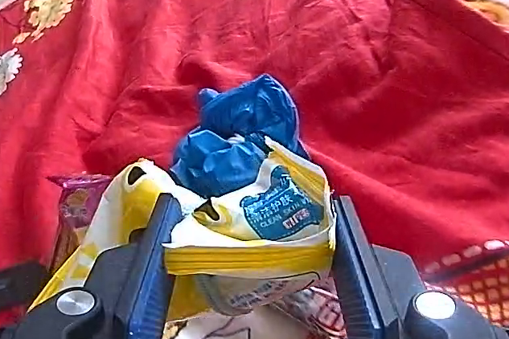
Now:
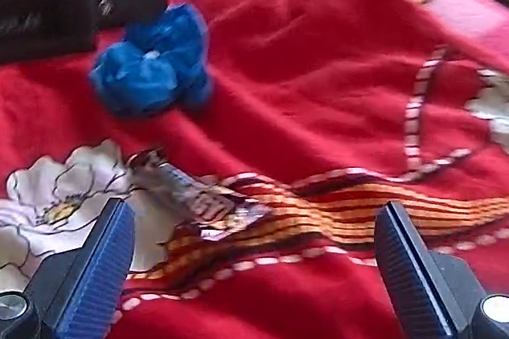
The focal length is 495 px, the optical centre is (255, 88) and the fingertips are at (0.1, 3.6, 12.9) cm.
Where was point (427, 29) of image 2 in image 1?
out of view
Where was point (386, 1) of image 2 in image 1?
[482, 37]
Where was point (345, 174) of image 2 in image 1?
[483, 251]
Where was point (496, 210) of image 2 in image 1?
out of view
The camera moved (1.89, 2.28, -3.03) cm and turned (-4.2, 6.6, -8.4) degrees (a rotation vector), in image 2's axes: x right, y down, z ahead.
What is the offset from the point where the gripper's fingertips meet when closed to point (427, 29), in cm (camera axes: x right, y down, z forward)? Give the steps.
In image 1: out of view, so can't triangulate
Depth ≈ 27.3 cm
Right of the camera ≈ 10.0 cm
Down from the camera ≈ -3.4 cm
From the fingertips = (right, down, depth) - fingertips = (10.0, -3.4, 27.3) - (0.1, 3.6, 12.9) = (9.9, -7.0, 14.4) cm
If I closed now, would that point be between the fingertips? no
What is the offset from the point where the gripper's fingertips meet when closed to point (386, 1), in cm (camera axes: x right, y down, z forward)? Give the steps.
In image 1: (482, 37)
Lens distortion: too large to triangulate
Depth ≈ 28.5 cm
Right of the camera ≈ 7.8 cm
Down from the camera ≈ -5.2 cm
From the fingertips = (right, down, depth) - fingertips = (7.8, -5.2, 28.5) - (0.1, 3.6, 12.9) = (7.7, -8.8, 15.6) cm
If I closed now, would that point be between the fingertips? no
